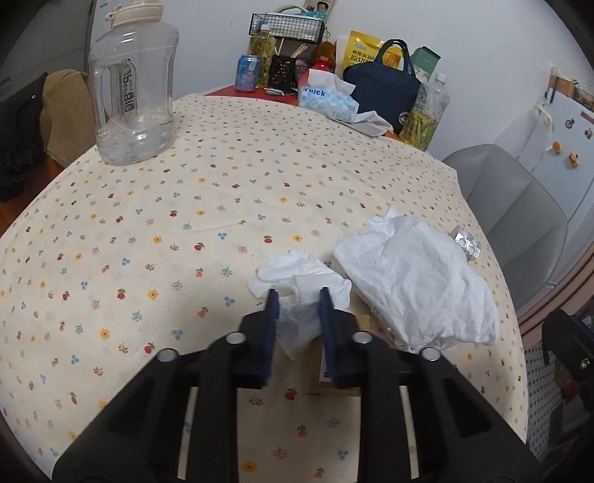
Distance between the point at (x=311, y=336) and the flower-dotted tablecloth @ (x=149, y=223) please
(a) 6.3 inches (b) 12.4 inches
(a) 6.3 inches
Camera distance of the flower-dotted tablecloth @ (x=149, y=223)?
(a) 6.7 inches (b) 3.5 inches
(a) 6.7 inches
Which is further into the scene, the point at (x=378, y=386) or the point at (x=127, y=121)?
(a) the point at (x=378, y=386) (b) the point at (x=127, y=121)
(b) the point at (x=127, y=121)
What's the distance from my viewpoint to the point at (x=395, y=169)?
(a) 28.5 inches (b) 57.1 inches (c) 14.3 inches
(c) 14.3 inches
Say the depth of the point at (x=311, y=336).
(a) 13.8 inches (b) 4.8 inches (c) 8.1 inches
(b) 4.8 inches
